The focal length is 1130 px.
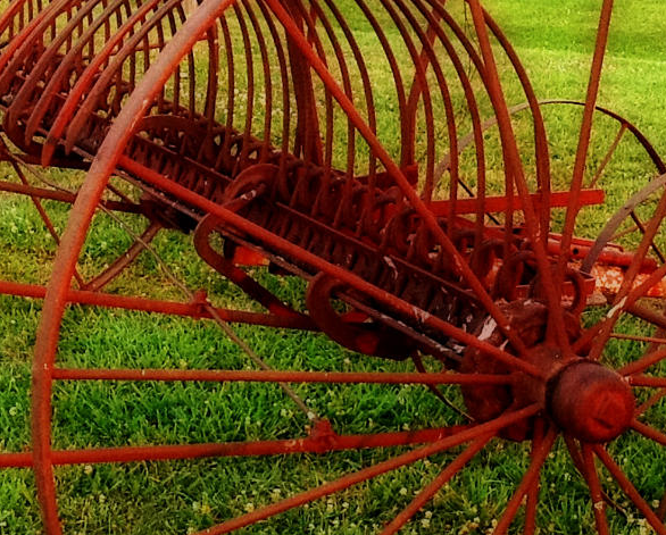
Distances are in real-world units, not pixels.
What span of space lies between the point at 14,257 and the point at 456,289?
2.48m

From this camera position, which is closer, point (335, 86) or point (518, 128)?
point (335, 86)

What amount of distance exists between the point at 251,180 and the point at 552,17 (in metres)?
6.27

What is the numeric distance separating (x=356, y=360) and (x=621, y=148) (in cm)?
231

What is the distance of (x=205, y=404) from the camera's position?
3.19 m

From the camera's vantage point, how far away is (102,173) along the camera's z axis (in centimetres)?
137

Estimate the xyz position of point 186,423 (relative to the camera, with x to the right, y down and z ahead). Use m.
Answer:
(-0.40, 0.43, 3.11)

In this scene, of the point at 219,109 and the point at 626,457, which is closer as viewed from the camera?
the point at 626,457

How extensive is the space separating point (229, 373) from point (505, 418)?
0.52m

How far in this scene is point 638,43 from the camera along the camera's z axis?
7.80 m

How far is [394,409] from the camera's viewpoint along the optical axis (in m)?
3.22

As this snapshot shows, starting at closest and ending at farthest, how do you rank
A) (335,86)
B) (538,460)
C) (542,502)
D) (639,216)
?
(335,86), (538,460), (542,502), (639,216)

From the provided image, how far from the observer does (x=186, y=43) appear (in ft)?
4.48

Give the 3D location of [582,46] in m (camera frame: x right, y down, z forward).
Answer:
(1.63, -1.45, 7.41)

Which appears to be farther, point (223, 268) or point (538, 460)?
point (223, 268)

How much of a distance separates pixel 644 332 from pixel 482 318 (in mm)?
1769

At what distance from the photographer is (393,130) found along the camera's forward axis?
530 centimetres

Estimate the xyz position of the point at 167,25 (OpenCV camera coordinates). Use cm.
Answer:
(-65, -95, 444)

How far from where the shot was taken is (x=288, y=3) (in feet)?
7.62

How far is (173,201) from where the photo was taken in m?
2.51

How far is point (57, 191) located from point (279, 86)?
4.05 metres

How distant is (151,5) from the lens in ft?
6.53

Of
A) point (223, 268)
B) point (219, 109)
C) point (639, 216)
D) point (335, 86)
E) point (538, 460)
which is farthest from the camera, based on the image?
point (219, 109)
